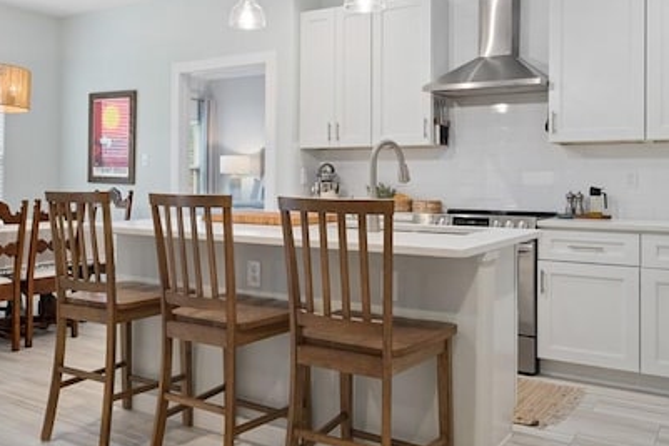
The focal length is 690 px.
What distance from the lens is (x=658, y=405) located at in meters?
3.79

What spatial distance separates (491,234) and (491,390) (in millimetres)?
599

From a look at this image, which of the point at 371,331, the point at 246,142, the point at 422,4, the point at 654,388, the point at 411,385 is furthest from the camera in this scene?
the point at 246,142

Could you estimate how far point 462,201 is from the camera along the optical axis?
517 cm

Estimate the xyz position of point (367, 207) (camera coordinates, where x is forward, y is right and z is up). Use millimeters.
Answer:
(2127, 100, 48)

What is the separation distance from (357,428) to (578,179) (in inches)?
107

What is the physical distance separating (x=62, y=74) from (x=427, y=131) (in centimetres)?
412

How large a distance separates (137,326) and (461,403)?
5.40ft

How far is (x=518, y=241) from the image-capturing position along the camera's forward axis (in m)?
2.79

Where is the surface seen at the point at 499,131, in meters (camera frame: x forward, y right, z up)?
(5.00, 1.18, 0.66)

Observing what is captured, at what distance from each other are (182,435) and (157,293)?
2.12 feet

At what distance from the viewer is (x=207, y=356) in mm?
3140

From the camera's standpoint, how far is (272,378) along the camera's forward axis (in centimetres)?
302

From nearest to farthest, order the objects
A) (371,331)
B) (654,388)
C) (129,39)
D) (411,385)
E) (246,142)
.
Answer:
(371,331), (411,385), (654,388), (129,39), (246,142)

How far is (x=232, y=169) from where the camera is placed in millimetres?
8779

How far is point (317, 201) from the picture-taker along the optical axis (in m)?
2.16

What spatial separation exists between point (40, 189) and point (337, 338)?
18.1 ft

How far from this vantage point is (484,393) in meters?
2.61

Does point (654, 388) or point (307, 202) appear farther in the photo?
point (654, 388)

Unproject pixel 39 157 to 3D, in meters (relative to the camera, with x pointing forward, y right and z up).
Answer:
(6.82, -3.00, 0.66)

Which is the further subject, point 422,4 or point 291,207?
point 422,4

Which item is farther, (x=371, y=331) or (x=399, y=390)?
(x=399, y=390)

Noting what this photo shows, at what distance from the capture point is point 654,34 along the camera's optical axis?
416 centimetres
